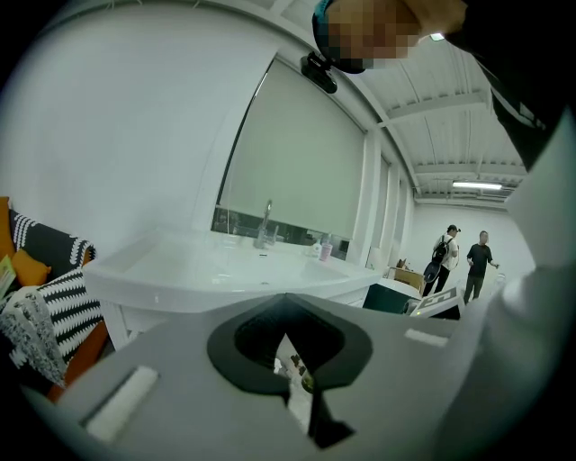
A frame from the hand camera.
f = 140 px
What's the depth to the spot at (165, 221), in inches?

~19.8 inches

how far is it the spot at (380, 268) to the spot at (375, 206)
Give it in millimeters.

~1244 millimeters

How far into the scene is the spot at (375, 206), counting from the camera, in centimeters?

~157.2 centimeters

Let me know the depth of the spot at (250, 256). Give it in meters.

~0.623 meters

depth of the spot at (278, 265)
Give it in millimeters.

~669 millimeters

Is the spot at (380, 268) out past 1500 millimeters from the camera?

Yes

